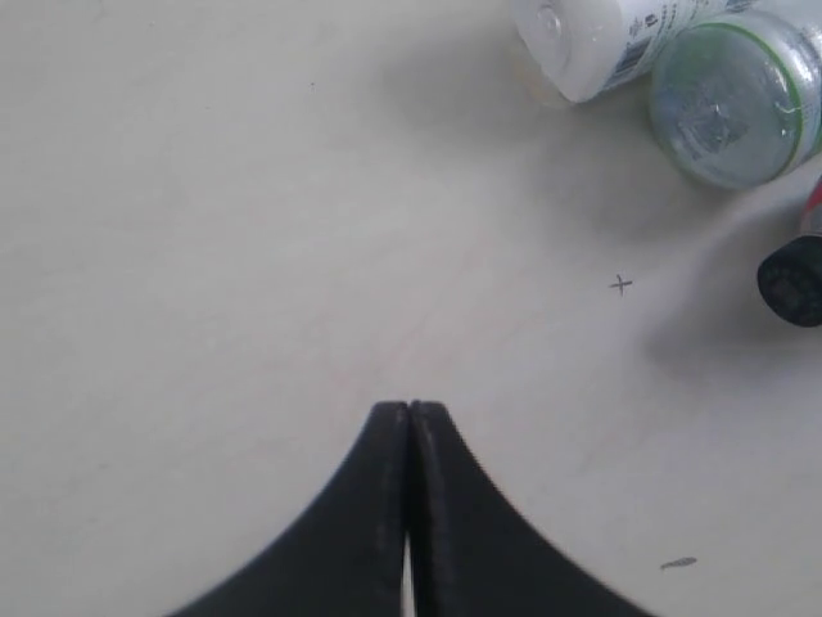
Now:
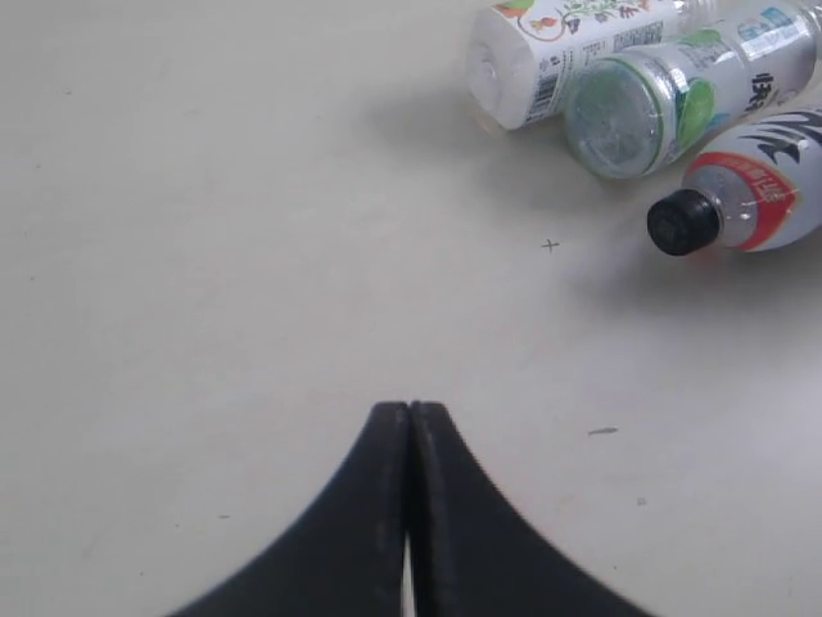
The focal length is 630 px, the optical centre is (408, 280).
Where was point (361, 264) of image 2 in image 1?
[374, 320]
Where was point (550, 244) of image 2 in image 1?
[621, 283]
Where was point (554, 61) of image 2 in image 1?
[649, 20]
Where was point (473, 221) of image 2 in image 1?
[521, 249]
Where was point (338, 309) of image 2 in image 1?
[345, 391]
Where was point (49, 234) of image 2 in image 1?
out of view
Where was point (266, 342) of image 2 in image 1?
[253, 445]
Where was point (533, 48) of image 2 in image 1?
[622, 3]
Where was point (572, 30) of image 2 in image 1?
out of view
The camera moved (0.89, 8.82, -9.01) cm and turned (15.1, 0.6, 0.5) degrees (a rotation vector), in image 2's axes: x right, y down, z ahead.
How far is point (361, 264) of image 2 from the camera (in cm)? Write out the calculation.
In image 1: (374, 320)
Lens distortion: small
Corrected for the turn = (374, 320) rotated by (-15.1, -0.6, -0.5) degrees = (366, 494)
Parallax in y = 494 - 264 = 230 px
Pixels from centre = 494 - 280 = 214 px
Depth = (focal length · move down - pixels from centre · move ahead) / parallax = (630 · 8.82 - 214 · (-9.01)) / 230 = (5556.6 - (-1928.14)) / 230 = 7484.74 / 230 = 32.5 cm
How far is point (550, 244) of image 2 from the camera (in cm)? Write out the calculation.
In image 1: (621, 283)
Lens distortion: small
Corrected for the turn = (621, 283) rotated by (-15.1, -0.6, -0.5) degrees = (622, 451)
Parallax in y = 451 - 244 = 207 px
Pixels from centre = 451 - 280 = 171 px
Depth = (focal length · move down - pixels from centre · move ahead) / parallax = (630 · 8.82 - 171 · (-9.01)) / 207 = (5556.6 - (-1540.71)) / 207 = 7097.31 / 207 = 34.3 cm
